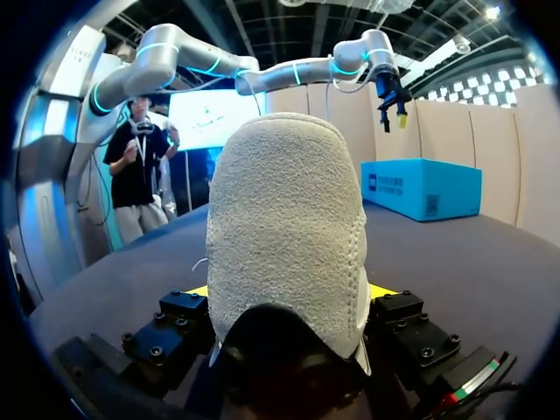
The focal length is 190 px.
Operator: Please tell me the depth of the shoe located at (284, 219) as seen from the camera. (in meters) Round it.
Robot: Approx. 0.05 m.
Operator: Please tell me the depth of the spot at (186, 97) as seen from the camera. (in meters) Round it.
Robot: Approx. 1.35 m.
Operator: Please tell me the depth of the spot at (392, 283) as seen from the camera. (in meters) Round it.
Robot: Approx. 0.16 m.
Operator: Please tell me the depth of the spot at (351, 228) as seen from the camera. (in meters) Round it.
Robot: Approx. 0.05 m.
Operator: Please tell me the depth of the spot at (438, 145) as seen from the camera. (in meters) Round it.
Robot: Approx. 1.58 m.
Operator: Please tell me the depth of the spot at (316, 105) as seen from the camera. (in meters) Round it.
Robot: Approx. 1.69 m.
